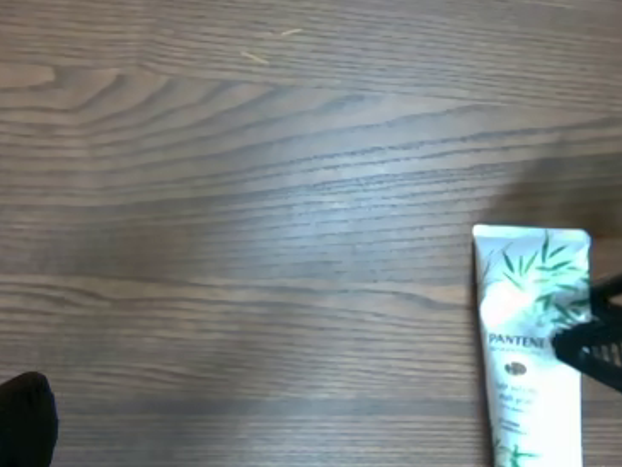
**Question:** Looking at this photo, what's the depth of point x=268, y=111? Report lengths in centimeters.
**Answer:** About 34 centimeters

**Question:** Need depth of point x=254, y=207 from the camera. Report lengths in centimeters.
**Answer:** About 34 centimeters

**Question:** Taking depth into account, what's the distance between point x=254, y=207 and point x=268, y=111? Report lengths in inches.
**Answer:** About 2 inches

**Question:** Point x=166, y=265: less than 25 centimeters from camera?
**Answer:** No

